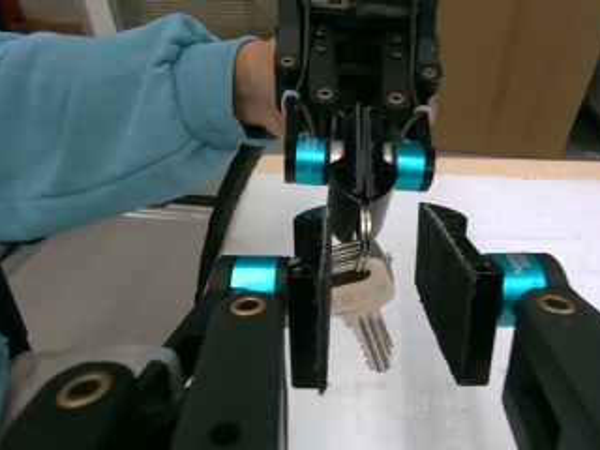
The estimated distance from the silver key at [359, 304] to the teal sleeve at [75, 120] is 0.264 m.
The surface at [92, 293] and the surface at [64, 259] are 0.227 m apart.
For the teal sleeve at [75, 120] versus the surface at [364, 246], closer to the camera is the surface at [364, 246].
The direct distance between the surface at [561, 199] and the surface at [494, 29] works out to 1.338 m.
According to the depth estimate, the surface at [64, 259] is 1.445 m from the camera.
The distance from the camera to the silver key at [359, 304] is 0.118 m.
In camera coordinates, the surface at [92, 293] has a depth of 1.311 m.
